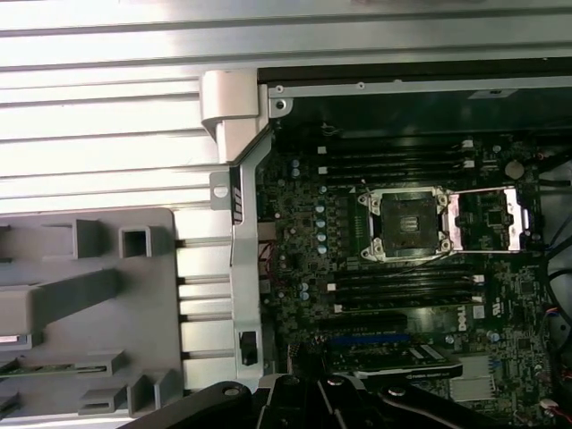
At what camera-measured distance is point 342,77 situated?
216 mm

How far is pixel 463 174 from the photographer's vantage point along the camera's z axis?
364 mm

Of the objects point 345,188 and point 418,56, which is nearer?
point 345,188

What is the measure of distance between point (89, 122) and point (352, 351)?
36.0cm

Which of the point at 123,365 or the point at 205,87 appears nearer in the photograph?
the point at 205,87

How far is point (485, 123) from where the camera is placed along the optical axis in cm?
32.7

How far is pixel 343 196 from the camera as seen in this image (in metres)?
0.364

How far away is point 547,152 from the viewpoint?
387 millimetres

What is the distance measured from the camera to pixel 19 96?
382mm

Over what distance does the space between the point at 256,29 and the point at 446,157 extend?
245 mm

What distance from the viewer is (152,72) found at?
0.384m

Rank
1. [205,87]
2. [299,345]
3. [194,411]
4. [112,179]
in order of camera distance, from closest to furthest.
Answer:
[194,411]
[205,87]
[299,345]
[112,179]

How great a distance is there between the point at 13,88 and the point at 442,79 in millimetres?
429

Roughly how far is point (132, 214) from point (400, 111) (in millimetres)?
282

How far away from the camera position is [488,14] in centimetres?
39.4

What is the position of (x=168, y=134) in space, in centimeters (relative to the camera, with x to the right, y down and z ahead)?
(-12.6, -8.6, 38.2)

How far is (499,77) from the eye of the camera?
0.717 feet

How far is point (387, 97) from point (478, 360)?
0.289 m

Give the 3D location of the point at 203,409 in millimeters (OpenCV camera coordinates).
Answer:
(-22, 52, 92)

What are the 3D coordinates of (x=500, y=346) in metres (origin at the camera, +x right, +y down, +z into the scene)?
(0.222, 0.137, 0.362)

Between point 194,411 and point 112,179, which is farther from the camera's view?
point 112,179

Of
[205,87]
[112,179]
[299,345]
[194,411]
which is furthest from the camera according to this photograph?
[112,179]

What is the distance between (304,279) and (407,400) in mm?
262
